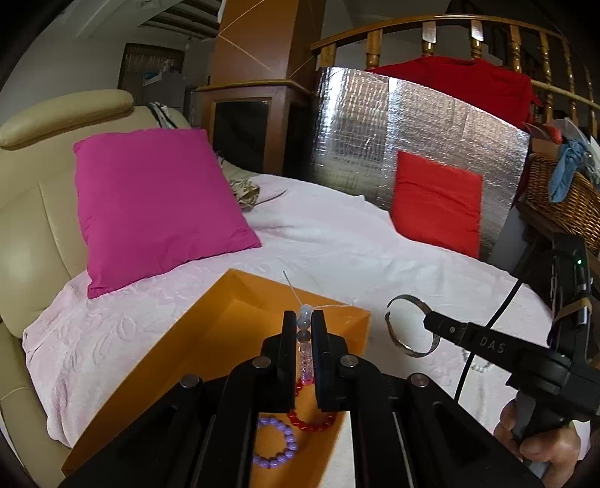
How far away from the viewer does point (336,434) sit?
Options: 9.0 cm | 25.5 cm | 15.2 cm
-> 15.2 cm
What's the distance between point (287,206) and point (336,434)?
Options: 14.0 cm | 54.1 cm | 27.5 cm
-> 54.1 cm
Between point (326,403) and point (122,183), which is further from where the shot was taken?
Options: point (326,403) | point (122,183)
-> point (122,183)
